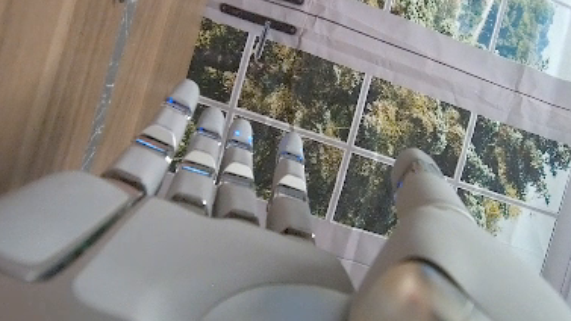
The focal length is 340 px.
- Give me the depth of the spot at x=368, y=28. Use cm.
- 53.9 centimetres
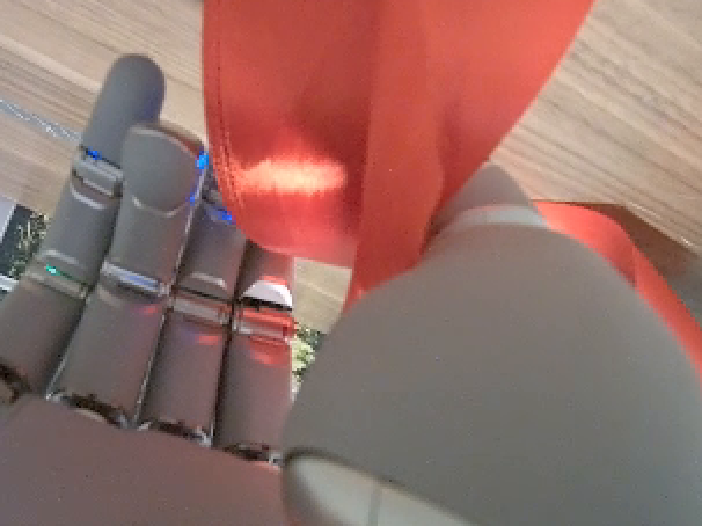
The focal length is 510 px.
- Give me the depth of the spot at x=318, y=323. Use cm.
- 60.7 centimetres
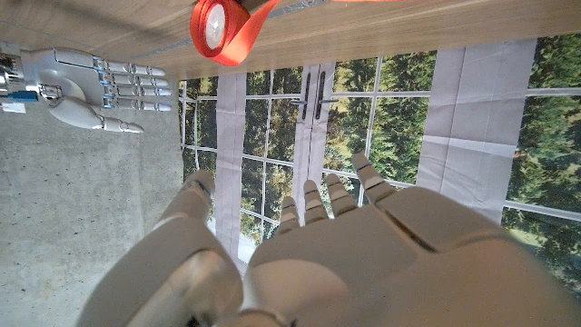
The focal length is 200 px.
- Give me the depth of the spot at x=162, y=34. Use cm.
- 46.3 centimetres
